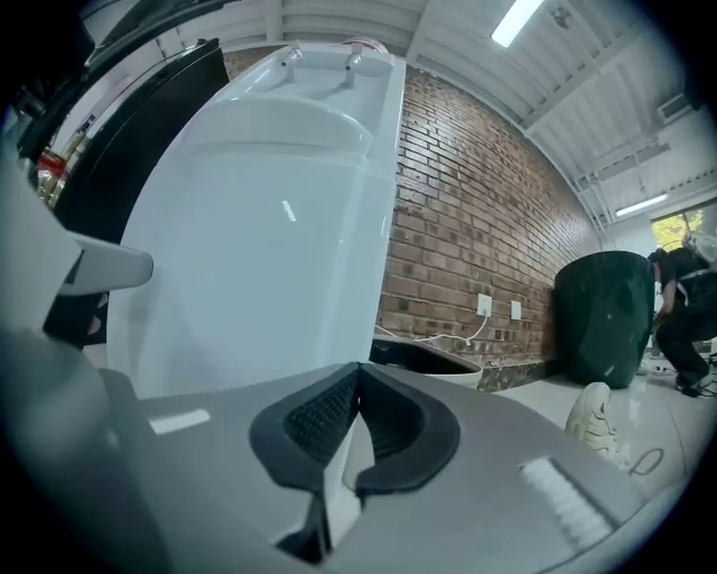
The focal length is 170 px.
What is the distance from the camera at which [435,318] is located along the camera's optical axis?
577 millimetres

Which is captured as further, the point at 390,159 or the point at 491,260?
the point at 491,260

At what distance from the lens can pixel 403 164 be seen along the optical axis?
626mm

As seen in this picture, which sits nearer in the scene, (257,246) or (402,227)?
(257,246)

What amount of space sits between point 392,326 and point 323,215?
476mm

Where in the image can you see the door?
(259,280)

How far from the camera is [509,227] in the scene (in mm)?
721

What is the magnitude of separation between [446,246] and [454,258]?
2.31 inches

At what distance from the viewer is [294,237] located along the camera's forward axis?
0.14 m

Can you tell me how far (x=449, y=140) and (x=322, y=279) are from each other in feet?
3.68

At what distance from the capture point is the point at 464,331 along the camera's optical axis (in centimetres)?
59.5

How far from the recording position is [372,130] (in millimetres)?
142

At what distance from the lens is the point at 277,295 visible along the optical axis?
13.5 centimetres

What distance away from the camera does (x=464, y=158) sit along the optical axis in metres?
0.72

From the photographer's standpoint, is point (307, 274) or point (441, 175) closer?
point (307, 274)

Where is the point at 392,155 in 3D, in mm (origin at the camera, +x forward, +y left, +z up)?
(144, -33, 128)

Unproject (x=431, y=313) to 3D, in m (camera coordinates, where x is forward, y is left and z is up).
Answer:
(0.576, -0.259, -0.108)

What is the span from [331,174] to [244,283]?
0.12 meters
